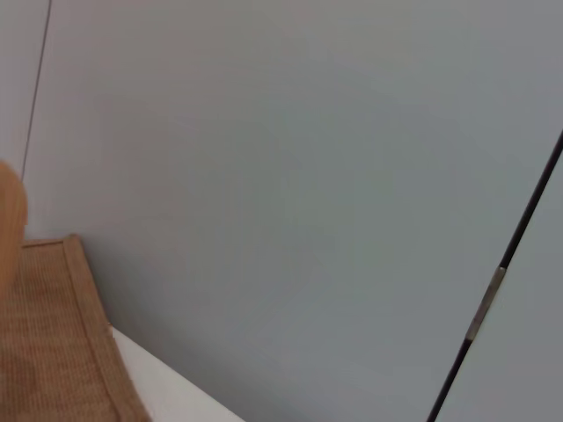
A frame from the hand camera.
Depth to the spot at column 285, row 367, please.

approx. 37.5 centimeters

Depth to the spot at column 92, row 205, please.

approx. 46.3 centimeters

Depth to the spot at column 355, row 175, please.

approx. 32.6 centimeters

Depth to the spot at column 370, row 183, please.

approx. 32.1 centimeters

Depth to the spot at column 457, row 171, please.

approx. 29.3 centimeters

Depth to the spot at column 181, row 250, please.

approx. 41.5 centimeters

